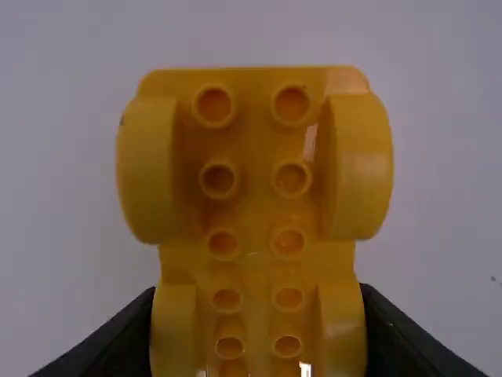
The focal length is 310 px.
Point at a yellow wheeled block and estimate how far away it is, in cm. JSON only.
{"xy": [255, 210], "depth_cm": 7.4}
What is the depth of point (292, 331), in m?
0.083
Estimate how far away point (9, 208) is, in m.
0.186
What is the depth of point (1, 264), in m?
0.193
